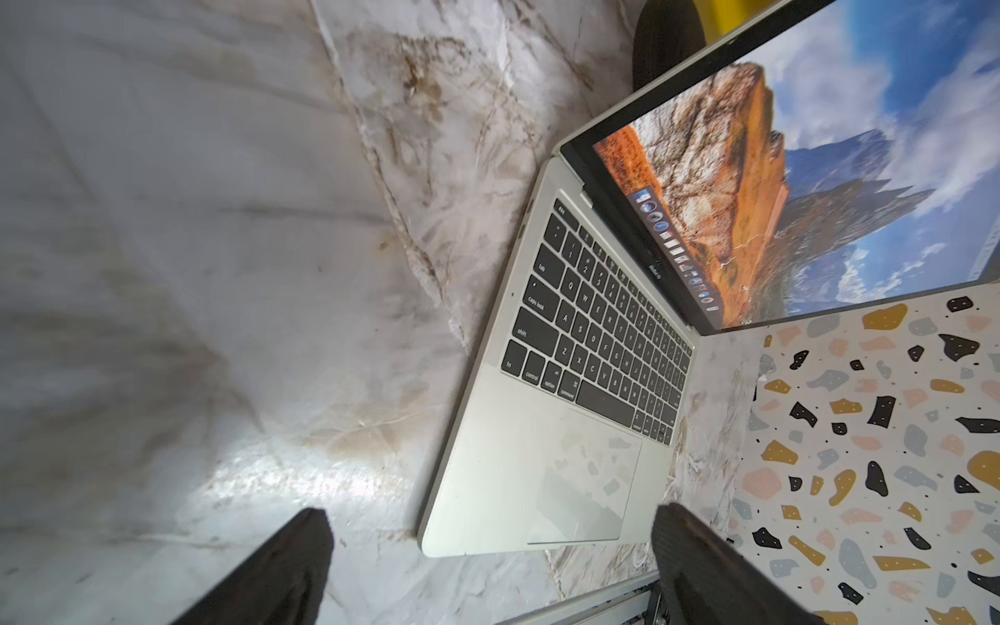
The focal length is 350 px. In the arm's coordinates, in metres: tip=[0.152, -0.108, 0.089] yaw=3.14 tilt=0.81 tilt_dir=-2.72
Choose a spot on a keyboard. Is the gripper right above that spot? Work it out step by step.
Keyboard: at (595, 346)
Spot straight below the gripper: (368, 427)
Offset right in the image ~ 0.165 m
Offset up in the image ~ 0.009 m
Image right, in the arm's axes = (cos(yaw), sin(yaw)) = (cos(3.14), sin(3.14)) = (-1.000, 0.002)
Image up, in the arm's axes = (-sin(yaw), cos(yaw)) = (-0.002, -1.000)
Move = offset right * image right + offset up * image up = 0.165 * (-1.000, 0.002) + 0.009 * (-0.002, -1.000) = (-0.165, -0.009) m
Target = tip + move = (0.152, -0.108) + (-0.165, -0.009) = (-0.013, -0.117) m
Distance to move = sqrt((-0.165)**2 + (-0.009)**2) = 0.165 m
Lined up (within 0.02 m)? 0.165 >= 0.02, so no
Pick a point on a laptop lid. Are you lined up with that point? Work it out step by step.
Laptop lid: at (793, 176)
Spot straight below the gripper: (368, 427)
Offset right in the image ~ 0.206 m
Offset up in the image ~ 0.110 m
Image right, in the arm's axes = (cos(yaw), sin(yaw)) = (cos(3.14), sin(3.14)) = (-1.000, 0.002)
Image up, in the arm's axes = (-sin(yaw), cos(yaw)) = (-0.002, -1.000)
Move = offset right * image right + offset up * image up = 0.206 * (-1.000, 0.002) + 0.110 * (-0.002, -1.000) = (-0.206, -0.110) m
Target = tip + move = (0.152, -0.108) + (-0.206, -0.110) = (-0.054, -0.218) m
Distance to move = sqrt((-0.206)**2 + (-0.110)**2) = 0.234 m
Lined up (within 0.02 m)? 0.234 >= 0.02, so no
